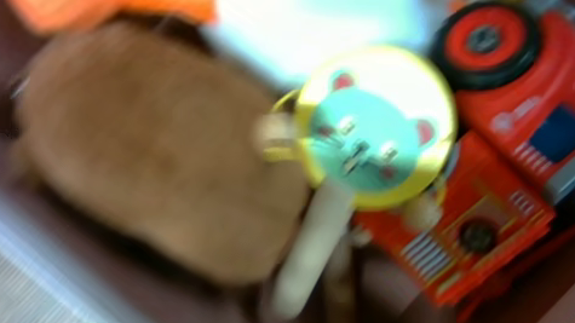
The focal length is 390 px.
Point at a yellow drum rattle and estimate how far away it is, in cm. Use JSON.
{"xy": [369, 142], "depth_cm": 12.1}
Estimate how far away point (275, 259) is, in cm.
14.0
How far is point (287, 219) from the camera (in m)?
0.132
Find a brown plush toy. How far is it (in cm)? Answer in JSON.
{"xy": [138, 113], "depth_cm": 10.5}
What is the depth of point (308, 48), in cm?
12.1
